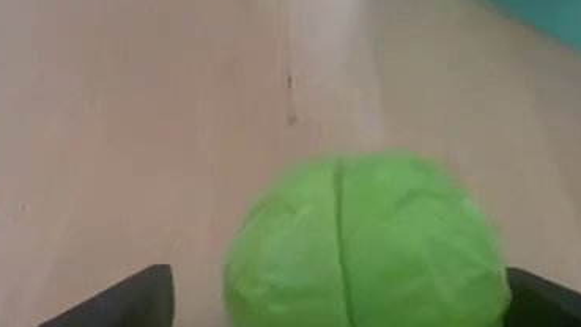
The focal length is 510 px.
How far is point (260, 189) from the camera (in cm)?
14.0
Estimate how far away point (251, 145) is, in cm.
14.9
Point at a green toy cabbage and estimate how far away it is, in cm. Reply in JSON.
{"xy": [369, 296], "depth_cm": 8.7}
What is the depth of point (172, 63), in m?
0.17
